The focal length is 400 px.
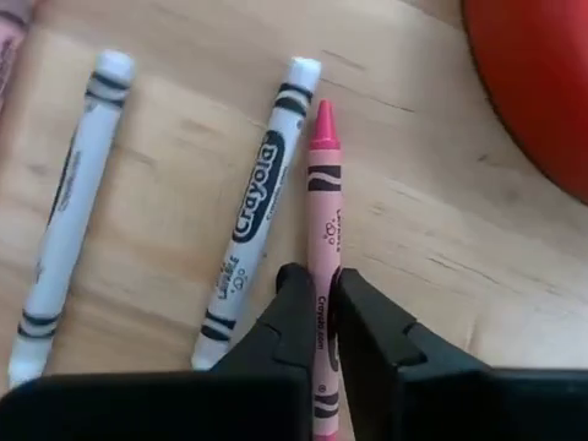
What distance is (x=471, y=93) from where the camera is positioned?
0.319 feet

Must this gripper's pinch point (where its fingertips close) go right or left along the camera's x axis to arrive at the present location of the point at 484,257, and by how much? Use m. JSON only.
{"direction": "right", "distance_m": 0.040}

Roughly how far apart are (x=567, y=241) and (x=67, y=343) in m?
0.13

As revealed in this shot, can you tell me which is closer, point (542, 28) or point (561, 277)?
point (542, 28)

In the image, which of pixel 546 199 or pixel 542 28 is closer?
pixel 542 28

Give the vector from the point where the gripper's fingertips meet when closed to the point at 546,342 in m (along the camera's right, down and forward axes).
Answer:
(0.061, 0.016, 0.002)

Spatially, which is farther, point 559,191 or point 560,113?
point 559,191

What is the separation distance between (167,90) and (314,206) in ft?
0.14

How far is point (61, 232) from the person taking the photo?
8.8 centimetres

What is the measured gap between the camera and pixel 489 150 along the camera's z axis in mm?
100

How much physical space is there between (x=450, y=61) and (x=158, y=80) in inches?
2.71

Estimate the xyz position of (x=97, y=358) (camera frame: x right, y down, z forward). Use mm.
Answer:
(-48, 34, 96)

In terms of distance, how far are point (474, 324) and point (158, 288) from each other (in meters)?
0.08

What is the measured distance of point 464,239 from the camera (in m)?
0.10

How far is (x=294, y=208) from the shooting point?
0.318ft

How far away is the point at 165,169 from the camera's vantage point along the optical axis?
0.299 ft

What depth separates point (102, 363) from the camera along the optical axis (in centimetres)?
9.7

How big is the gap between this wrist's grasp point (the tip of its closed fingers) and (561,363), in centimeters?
7.0

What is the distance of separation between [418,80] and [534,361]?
0.09 metres

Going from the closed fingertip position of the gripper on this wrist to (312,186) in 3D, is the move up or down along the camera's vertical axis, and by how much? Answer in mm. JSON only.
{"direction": "up", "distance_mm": 26}

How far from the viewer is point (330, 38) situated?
0.09 metres

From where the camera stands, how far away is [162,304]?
9.6 centimetres

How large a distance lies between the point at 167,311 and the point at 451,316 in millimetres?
74

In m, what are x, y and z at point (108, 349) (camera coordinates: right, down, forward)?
(-0.045, 0.032, 0.096)

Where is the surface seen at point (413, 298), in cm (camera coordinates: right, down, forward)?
(3.1, 2.0, 10.4)
